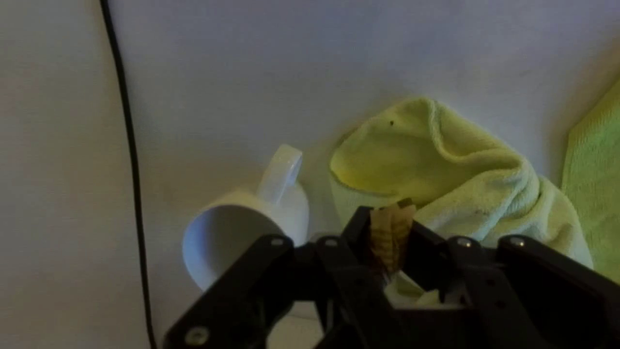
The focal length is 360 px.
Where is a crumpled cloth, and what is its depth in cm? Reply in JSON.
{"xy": [460, 189], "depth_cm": 26.7}
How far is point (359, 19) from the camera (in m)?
0.28
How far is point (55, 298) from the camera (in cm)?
44.2
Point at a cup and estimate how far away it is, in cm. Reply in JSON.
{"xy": [293, 209], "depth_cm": 26.4}
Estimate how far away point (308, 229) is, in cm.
34.2
